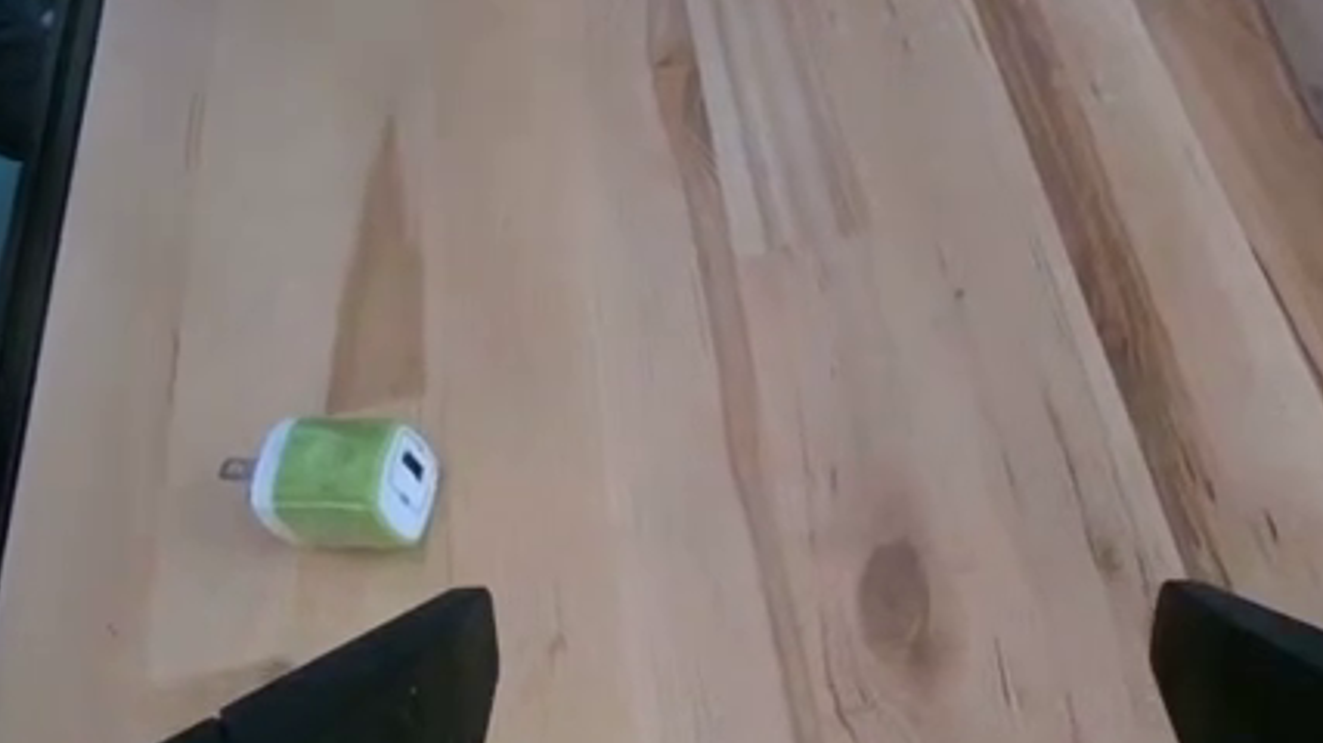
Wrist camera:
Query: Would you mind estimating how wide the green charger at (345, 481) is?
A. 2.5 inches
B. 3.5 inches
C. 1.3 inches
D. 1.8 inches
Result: D.
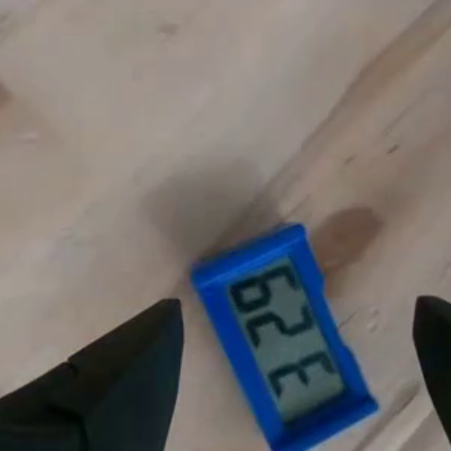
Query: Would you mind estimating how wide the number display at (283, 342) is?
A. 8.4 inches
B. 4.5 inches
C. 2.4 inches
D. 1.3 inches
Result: D.
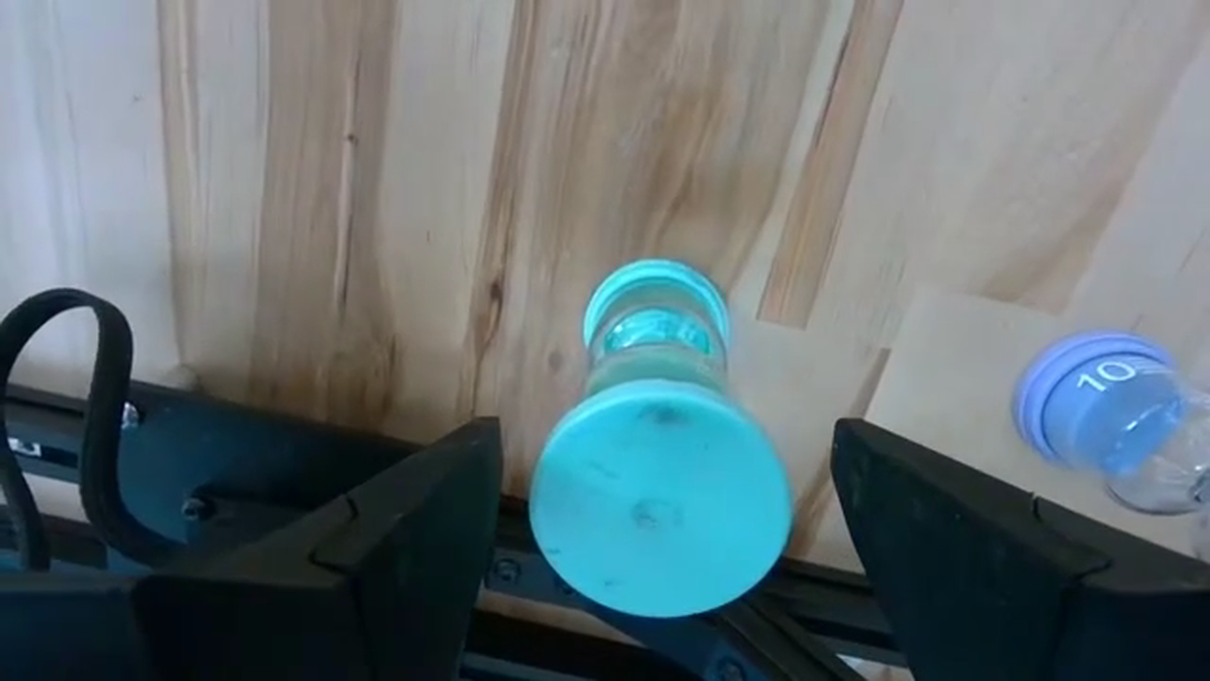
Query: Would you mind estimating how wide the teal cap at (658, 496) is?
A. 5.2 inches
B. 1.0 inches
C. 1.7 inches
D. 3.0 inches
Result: C.
